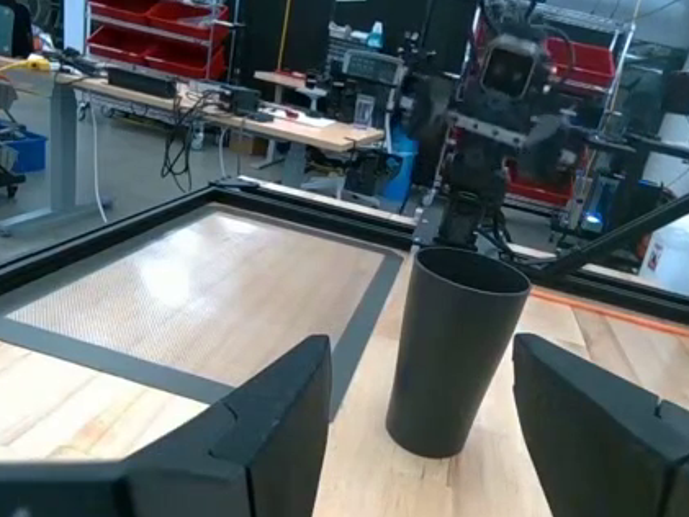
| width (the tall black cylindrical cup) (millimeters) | 64 |
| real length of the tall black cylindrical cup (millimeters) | 142 |
